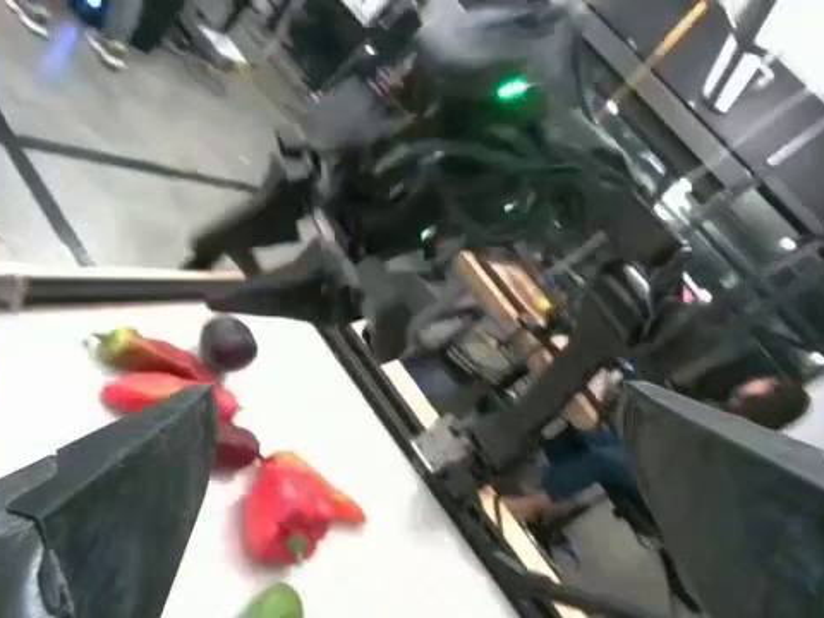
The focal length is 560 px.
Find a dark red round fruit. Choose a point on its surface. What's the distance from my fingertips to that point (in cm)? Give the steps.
Where the fingertips would meet: at (419, 412), depth ≈ 11.0 cm
Dark red round fruit: at (227, 342), depth ≈ 57.5 cm
Ahead = object depth - fingertip depth = 57.5 - 11.0 = 46.5 cm
Right of the fingertips ≈ -15.5 cm
Down from the fingertips ≈ 0.9 cm
Straight-line distance = sqrt(ahead^2 + right^2 + down^2) = sqrt(46.5^2 + (-15.5)^2 + 0.9^2) = 49.0 cm
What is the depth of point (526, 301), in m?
2.505
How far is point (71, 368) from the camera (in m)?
0.475
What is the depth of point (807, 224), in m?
4.378
